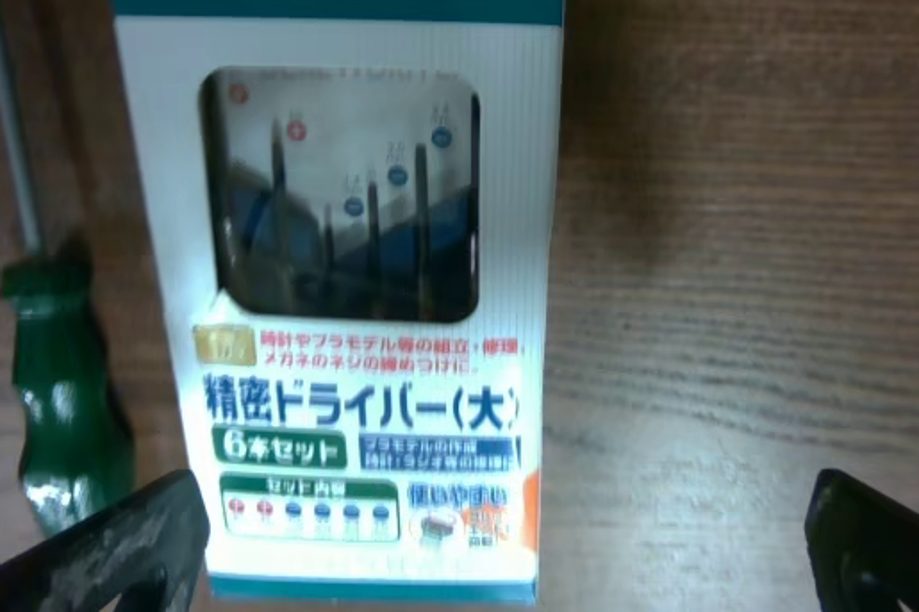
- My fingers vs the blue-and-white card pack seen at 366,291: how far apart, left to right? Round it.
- 3 cm left
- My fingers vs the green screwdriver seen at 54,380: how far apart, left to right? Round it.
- 10 cm left
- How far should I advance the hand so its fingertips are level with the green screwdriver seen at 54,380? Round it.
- 3 cm
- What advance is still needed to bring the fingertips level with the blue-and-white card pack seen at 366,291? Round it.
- 3 cm
